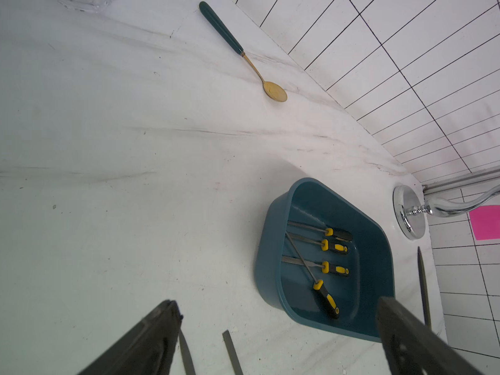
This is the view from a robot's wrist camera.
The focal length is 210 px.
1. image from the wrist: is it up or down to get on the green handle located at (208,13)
Up.
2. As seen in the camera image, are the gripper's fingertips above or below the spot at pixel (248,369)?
The gripper's fingertips appear above the spot at pixel (248,369) in the camera image.
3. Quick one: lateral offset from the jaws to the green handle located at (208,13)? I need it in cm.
Looks like 9.8 cm to the left.
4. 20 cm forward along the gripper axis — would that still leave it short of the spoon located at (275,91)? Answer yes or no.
yes
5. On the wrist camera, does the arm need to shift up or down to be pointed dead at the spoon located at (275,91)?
Nudge it up.
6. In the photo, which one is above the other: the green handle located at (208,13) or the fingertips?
The green handle located at (208,13) appears above the fingertips in the photo.
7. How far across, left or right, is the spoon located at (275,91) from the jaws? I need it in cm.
0.7 cm to the right, roughly.
